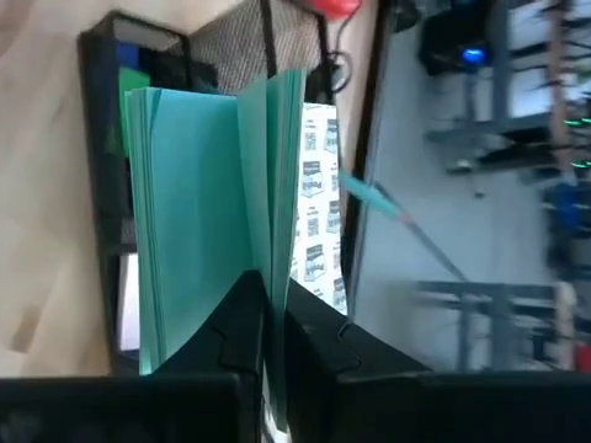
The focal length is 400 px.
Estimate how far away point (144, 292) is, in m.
0.101
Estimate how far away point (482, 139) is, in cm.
329.0
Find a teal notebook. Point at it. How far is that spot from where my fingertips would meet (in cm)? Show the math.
Where the fingertips would meet: at (276, 286), depth ≈ 10.9 cm
Teal notebook: at (214, 143), depth ≈ 10.2 cm
Forward = object depth − fingertip depth = 10.2 − 10.9 = -0.7 cm
Right of the fingertips ≈ -1.6 cm
Down from the fingertips ≈ -3.8 cm
Distance = √(forward² + right² + down²) = √((-0.7)² + (-1.6)² + (-3.8)²) = 4.2 cm
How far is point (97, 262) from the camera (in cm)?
22.8
